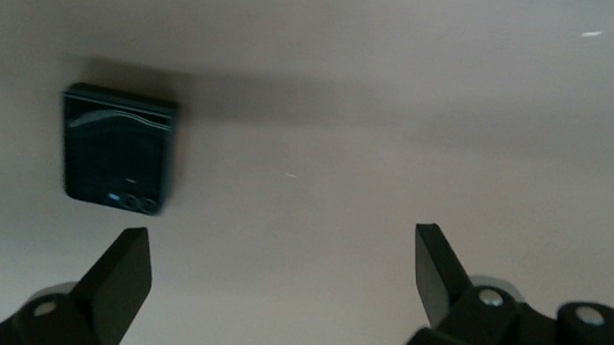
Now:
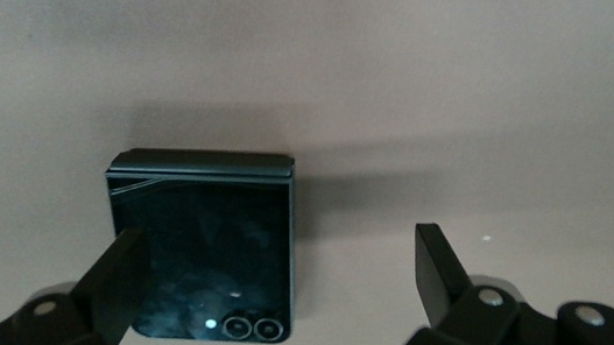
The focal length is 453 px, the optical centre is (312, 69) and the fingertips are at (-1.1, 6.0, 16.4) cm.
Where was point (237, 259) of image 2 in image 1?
[134, 159]
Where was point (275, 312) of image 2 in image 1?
[153, 196]
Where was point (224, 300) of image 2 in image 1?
[123, 183]
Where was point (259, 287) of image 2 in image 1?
[146, 178]
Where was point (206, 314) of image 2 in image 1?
[111, 189]
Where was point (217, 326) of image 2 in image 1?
[117, 199]
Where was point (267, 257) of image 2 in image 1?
[152, 161]
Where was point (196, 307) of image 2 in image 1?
[105, 184]
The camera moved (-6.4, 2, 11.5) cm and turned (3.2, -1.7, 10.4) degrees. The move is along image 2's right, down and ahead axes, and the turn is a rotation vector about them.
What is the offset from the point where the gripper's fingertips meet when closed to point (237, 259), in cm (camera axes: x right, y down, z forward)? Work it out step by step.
Same point in image 1: (134, 159)
Lens distortion: small
Without the rotation = (134, 159) rotated by (-3.2, 1.7, -10.4) degrees = (168, 214)
Shift in x = 168 - 237 = -69 px
Pixels from centre = 168 - 312 = -144 px
Depth = (focal length * move right - pixels from centre * move ahead) / shift = (453 * (-6.4) - (-144) * 11.5) / (-69) = (-2899.2 - (-1656)) / (-69) = -1243.2 / (-69) = 18.0 cm
Right of the camera = (x - centre x) * depth / focal length = (237 - 312) * 18.0 / 453 = -3.0 cm
Down from the camera = (y - centre y) * depth / focal length = (259 - 69) * 18.0 / 453 = 7.5 cm
From the fingertips = (right, down, depth) - fingertips = (-3.0, 7.5, 18.0) - (-1.1, 6.0, 16.4) = (-1.9, 1.5, 1.6) cm
Between the fingers? maybe
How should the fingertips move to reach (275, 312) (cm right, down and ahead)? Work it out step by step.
Same point in image 1: (153, 196)
Lens distortion: small
Without the rotation = (153, 196) rotated by (-3.2, 1.7, -10.4) degrees = (193, 248)
Shift in x = 193 - 275 = -82 px
Pixels from centre = 193 - 312 = -119 px
Depth = (focal length * move right - pixels from centre * move ahead) / shift = (453 * (-6.4) - (-119) * 11.5) / (-82) = (-2899.2 - (-1368.5)) / (-82) = -1530.7 / (-82) = 18.7 cm
Right of the camera: about -1.5 cm
Down from the camera: about 10.2 cm
From the fingertips = (right, down, depth) - fingertips = (-1.5, 10.2, 18.7) - (-1.1, 6.0, 16.4) = (-0.4, 4.2, 2.3) cm
Between the fingers? no
